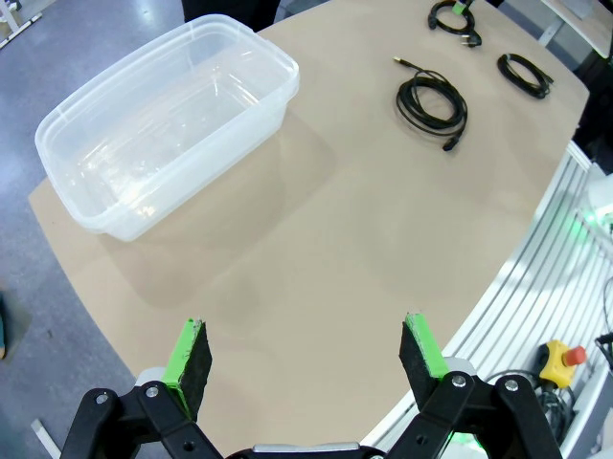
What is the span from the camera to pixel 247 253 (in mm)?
440

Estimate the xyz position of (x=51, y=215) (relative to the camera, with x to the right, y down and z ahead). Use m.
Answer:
(-0.386, -0.031, 0.427)

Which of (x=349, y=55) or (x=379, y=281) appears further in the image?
(x=349, y=55)

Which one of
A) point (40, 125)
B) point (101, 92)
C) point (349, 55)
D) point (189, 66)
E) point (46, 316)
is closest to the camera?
point (40, 125)

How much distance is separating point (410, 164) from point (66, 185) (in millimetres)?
480

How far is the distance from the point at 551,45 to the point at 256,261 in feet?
10.678

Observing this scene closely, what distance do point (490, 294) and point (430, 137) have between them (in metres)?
0.329

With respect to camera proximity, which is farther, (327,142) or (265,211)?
(327,142)

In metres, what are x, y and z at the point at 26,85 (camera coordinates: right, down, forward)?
(-1.839, -0.992, 1.588)

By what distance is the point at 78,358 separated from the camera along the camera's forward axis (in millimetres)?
1158

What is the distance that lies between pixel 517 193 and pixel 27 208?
6.346ft

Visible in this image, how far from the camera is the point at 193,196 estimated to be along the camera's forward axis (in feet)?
1.501

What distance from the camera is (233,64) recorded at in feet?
1.588

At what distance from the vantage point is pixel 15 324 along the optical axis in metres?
1.148

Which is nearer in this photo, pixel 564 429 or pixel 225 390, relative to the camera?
pixel 225 390

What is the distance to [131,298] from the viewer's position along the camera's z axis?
0.404 m

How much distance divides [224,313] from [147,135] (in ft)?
0.941

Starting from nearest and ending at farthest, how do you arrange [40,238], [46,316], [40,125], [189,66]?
[40,125] → [189,66] → [46,316] → [40,238]

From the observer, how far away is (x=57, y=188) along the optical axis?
1.037 ft

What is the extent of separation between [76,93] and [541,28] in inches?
134.78

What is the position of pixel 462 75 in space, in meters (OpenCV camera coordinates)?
(0.320, -0.328, 0.605)

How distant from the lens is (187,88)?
49.9 cm

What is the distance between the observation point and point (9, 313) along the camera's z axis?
1158 millimetres
